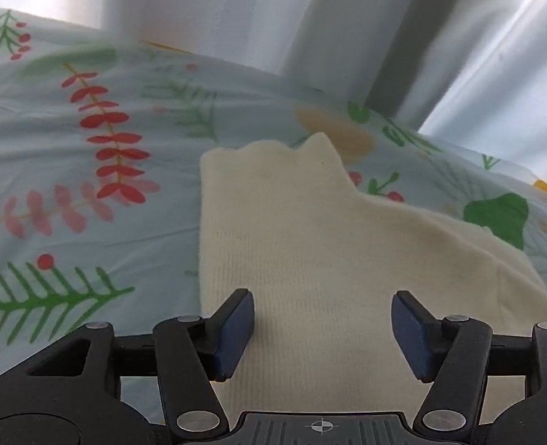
[request] Give an estimate of the distance between point (466, 166) and point (462, 209). (in inches) No need to be exact. Leave out the unit.
[reply] 2
[request] From the camera, how far is point (462, 209) (inches)? No need to be exact. Leave out the unit.
[reply] 11
[request] Which is nearer to the camera, would you say: point (463, 411) or point (112, 118)?
[reply] point (463, 411)
[request] depth from camera for point (361, 41)
(in inches) No need to be exact. Leave out the unit.
[reply] 13
[request] From this vantage point, how far off is point (240, 61) (inches)? No need to be exact. Leave out the unit.
[reply] 14
[request] what depth is point (466, 166) at
(in inches) No need to be exact. Leave out the unit.
[reply] 13
[request] What's the distance from my viewpoint to point (155, 395) (inches)? No need to be exact. Leave out the unit.
[reply] 6
